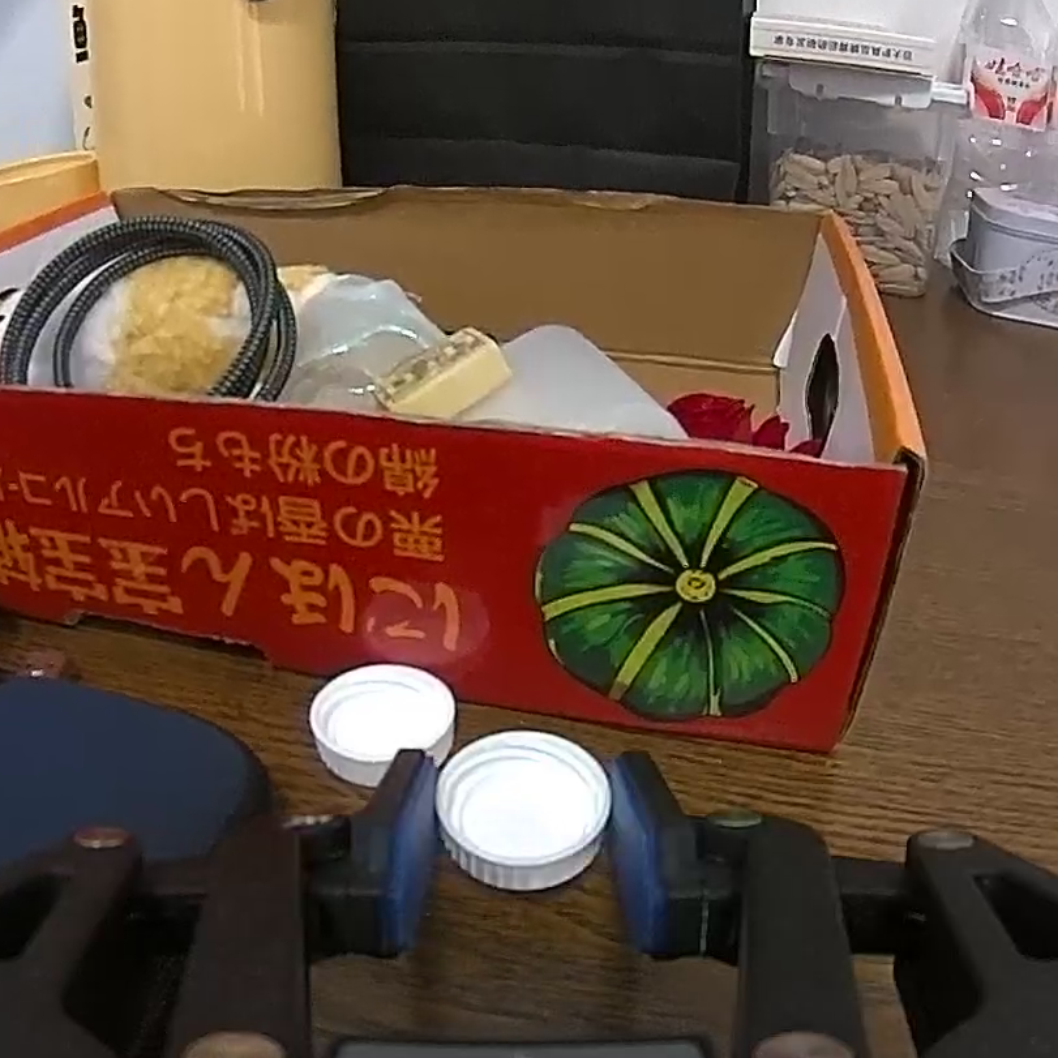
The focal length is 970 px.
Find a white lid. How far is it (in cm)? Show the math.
Position in the image: (523, 796)
Opposite edges: (523, 729), (523, 890)
Size in pixels = 890 − 729 = 161 px
Actual size ≈ 2.6 cm
Distance from the camera = focal length × actual size ÷ size in pixels = 970 × 2.6 ÷ 161 = 15.7 cm
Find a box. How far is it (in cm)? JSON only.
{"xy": [857, 112], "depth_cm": 46.1}
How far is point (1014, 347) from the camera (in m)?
0.44
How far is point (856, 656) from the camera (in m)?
0.18
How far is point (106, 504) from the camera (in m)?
0.20
